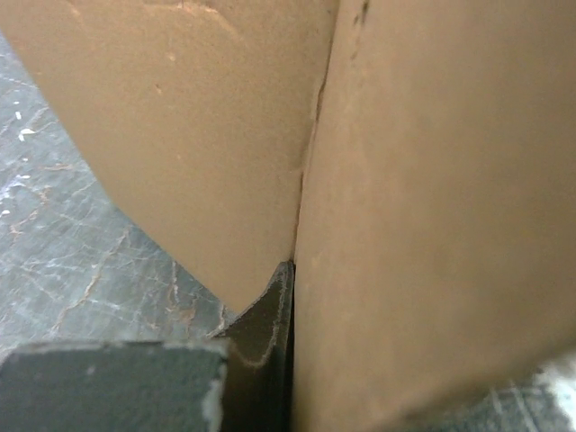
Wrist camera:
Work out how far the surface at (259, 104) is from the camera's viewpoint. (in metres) Approximately 0.129 m.
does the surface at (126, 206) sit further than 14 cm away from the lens Yes.
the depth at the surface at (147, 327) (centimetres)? Approximately 28.2 cm.
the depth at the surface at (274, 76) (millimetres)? Approximately 116 mm.
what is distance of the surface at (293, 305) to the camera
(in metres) Approximately 0.099 m.
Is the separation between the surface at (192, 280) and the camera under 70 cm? Yes.
